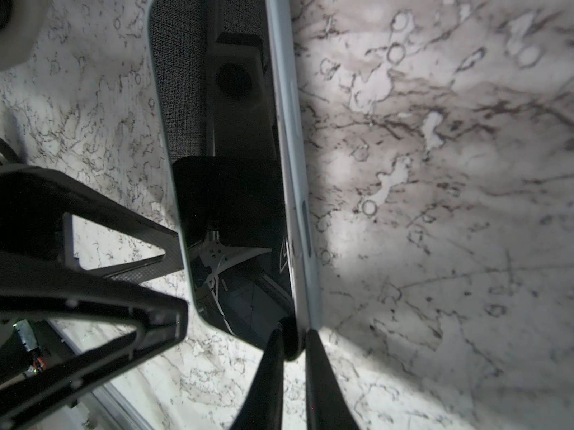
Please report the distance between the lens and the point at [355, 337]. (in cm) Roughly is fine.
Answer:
Approximately 10cm.
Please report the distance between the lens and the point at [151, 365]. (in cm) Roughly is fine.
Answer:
Approximately 19cm.
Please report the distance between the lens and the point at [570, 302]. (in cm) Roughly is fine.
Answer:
Approximately 7cm.
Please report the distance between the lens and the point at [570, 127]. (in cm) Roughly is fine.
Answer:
Approximately 6cm.
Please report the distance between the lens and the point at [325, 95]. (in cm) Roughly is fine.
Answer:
Approximately 9cm.
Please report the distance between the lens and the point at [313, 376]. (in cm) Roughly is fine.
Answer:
Approximately 7cm.
